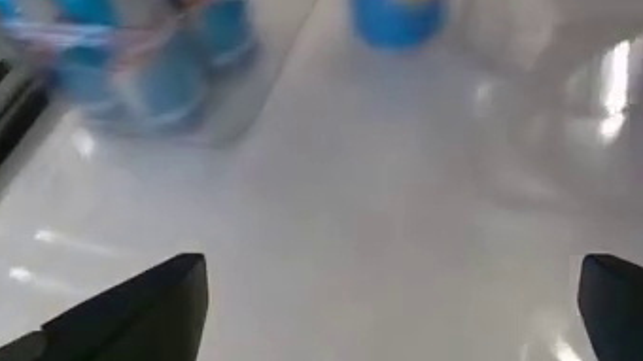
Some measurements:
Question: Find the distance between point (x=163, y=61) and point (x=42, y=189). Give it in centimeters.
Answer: About 12.4cm.

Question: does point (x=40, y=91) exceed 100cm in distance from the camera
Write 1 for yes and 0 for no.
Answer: 0

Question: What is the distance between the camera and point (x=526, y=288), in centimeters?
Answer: Depth: 29.8cm.

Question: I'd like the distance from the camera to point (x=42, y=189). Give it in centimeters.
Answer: The camera is 40.6cm from point (x=42, y=189).

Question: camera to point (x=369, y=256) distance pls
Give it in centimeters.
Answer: About 32.7cm from the camera.

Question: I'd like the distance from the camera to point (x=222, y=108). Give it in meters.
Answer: Around 0.415m.

